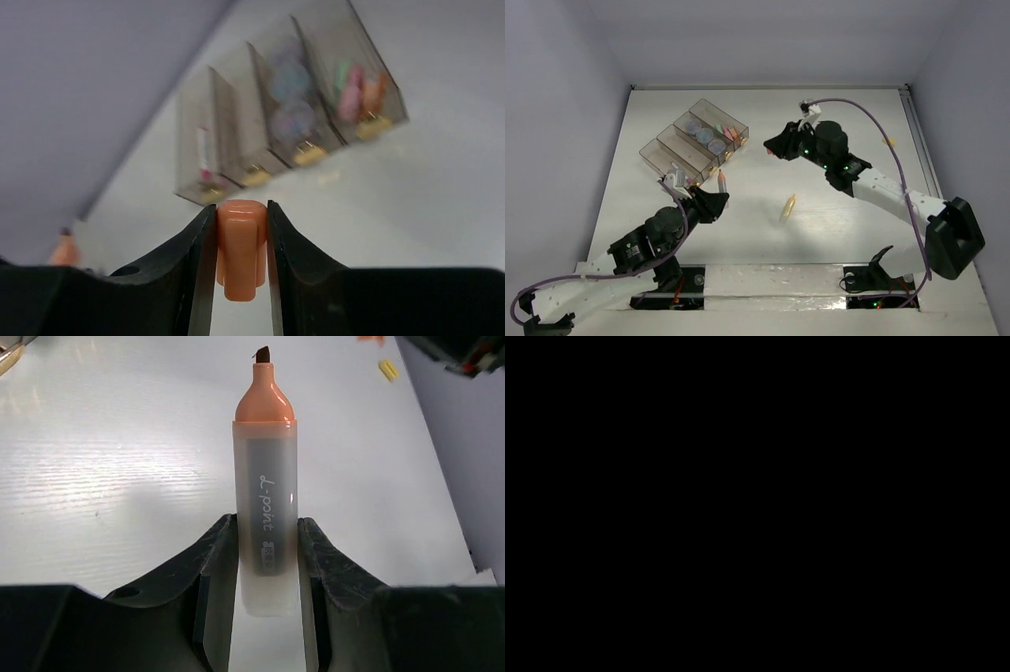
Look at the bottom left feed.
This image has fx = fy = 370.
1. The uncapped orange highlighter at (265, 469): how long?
10.3 centimeters
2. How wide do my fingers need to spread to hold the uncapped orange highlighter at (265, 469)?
2.3 centimeters
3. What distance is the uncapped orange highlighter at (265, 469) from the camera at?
13.4 centimeters
